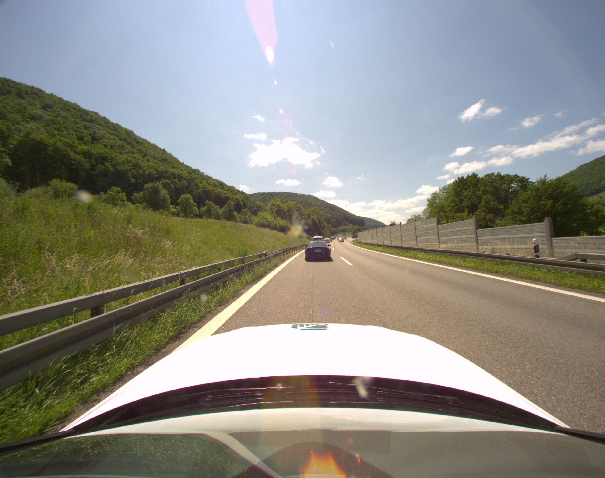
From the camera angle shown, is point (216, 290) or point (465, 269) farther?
point (465, 269)

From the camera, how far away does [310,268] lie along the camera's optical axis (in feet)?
38.0

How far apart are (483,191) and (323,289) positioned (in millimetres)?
56503

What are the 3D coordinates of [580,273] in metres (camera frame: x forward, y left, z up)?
(6.39, -7.74, -0.99)

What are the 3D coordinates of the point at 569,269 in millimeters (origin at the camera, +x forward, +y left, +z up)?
(6671, -7745, -921)

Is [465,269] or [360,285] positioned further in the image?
[465,269]

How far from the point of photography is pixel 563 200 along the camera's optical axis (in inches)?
1218

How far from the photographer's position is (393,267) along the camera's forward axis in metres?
11.4

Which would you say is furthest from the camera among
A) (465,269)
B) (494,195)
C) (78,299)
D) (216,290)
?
(494,195)

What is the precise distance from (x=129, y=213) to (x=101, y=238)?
4923 millimetres

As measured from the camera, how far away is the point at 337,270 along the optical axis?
10828 millimetres

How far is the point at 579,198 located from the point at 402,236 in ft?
93.0

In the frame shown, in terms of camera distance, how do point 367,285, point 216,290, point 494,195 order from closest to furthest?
1. point 216,290
2. point 367,285
3. point 494,195

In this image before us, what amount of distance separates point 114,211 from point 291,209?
2607 inches

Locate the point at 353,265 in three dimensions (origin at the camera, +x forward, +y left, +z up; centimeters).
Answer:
(1277, -265, -156)

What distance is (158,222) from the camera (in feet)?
45.3

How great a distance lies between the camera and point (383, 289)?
22.0 ft

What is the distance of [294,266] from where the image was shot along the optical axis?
12804 millimetres

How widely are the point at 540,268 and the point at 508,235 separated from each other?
14.2 feet

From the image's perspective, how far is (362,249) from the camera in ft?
102

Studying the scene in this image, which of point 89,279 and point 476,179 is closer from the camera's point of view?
point 89,279

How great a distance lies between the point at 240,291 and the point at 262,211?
6424 cm

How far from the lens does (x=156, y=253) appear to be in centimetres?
902
